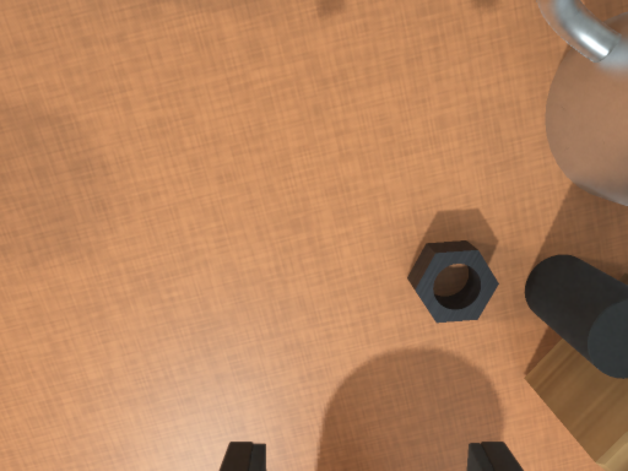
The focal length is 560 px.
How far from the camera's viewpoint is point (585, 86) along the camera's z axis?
171mm

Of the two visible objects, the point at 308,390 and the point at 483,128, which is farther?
the point at 308,390

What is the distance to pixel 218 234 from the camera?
20.0 centimetres

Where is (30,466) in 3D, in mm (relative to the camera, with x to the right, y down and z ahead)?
(-111, 90, 219)

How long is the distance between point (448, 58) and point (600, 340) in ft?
0.334

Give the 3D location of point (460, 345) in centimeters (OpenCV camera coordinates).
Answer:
(5.6, 4.2, 21.5)

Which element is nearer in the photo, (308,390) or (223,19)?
(223,19)

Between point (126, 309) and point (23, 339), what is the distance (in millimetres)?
40

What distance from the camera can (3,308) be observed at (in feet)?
0.667

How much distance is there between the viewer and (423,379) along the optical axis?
0.716 ft

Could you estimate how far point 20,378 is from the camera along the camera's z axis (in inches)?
8.27

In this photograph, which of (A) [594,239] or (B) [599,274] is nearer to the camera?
(B) [599,274]

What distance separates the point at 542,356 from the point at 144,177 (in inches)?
6.45

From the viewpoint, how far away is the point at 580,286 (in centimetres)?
18.1

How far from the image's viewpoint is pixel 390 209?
0.660ft

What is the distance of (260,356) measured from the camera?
0.213 metres

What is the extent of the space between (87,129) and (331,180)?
0.085m
